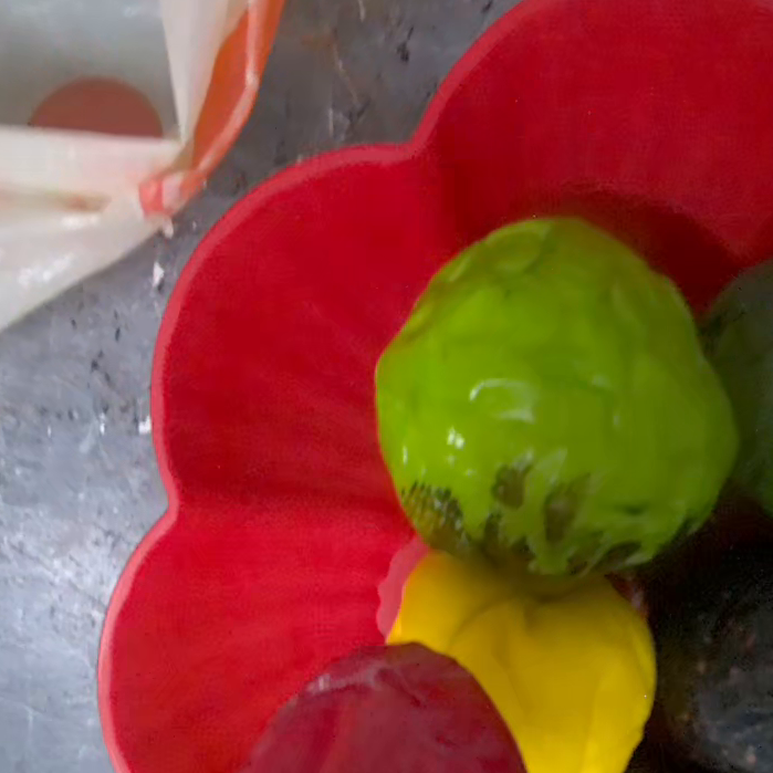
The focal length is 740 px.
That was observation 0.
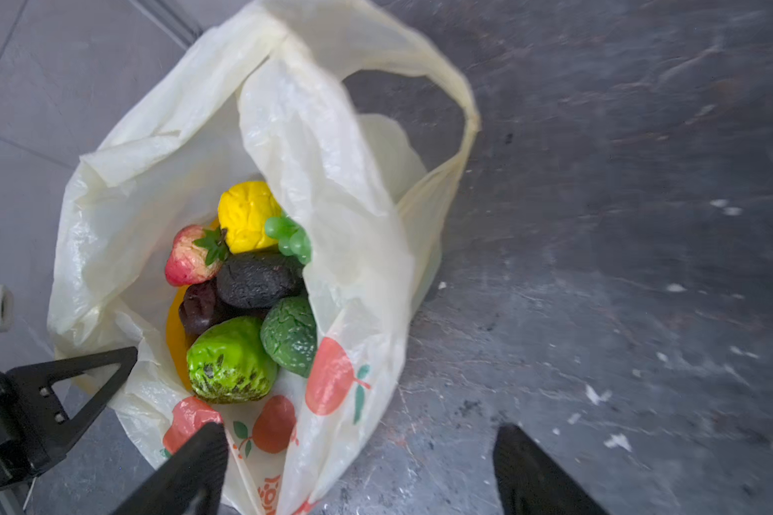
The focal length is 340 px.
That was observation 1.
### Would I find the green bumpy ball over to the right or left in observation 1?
left

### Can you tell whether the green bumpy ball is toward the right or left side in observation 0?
right

